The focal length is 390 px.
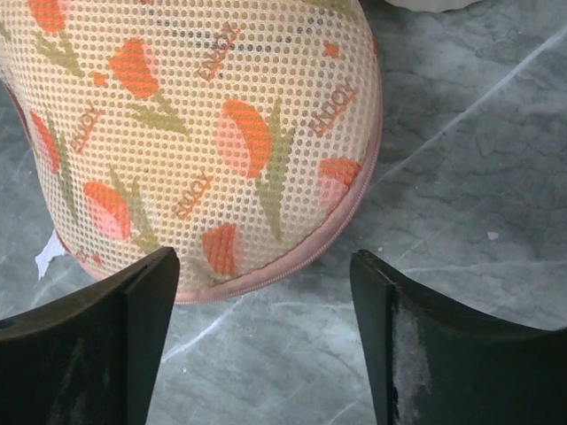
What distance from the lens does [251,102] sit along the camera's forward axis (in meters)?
0.143

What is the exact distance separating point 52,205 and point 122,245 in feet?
0.156

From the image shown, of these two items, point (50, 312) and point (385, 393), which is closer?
point (50, 312)

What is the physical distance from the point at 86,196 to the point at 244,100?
0.083 m

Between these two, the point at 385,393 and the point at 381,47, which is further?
the point at 381,47

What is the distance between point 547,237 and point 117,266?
0.610 feet

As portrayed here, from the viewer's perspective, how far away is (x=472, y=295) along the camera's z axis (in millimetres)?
172

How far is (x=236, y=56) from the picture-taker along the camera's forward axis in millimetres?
140

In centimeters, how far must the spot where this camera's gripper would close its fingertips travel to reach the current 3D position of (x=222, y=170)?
3.8

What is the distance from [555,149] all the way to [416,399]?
133mm

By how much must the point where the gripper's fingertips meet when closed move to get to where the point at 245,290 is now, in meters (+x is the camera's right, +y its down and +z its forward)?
(-0.008, 0.014, 0.010)

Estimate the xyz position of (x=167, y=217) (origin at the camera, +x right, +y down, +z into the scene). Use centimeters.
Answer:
(-4.8, 0.2, 15.8)

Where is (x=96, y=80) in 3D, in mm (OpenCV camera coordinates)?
(-75, -53, 152)

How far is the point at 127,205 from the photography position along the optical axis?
0.527 feet

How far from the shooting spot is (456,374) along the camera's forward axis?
6.2cm

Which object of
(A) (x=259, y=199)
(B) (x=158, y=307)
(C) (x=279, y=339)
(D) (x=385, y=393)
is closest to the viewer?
(D) (x=385, y=393)

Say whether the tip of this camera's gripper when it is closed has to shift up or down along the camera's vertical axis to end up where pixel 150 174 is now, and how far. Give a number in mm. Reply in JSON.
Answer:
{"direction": "up", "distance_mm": 33}

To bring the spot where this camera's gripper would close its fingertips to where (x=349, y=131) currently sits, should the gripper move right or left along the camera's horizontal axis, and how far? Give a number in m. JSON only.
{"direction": "right", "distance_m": 0.031}

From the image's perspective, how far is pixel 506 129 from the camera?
163 mm

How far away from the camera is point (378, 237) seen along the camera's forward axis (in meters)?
0.181

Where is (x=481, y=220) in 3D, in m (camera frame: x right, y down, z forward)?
(0.086, 0.003, 0.168)

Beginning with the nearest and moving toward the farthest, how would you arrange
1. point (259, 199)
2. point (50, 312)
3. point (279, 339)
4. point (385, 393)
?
point (50, 312) → point (385, 393) → point (259, 199) → point (279, 339)

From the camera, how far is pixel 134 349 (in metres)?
0.105

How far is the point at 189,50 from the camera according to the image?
0.471 ft

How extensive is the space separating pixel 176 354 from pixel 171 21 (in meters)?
0.169

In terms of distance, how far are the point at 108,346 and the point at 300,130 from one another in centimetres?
9.3

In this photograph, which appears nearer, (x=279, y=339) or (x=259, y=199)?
(x=259, y=199)
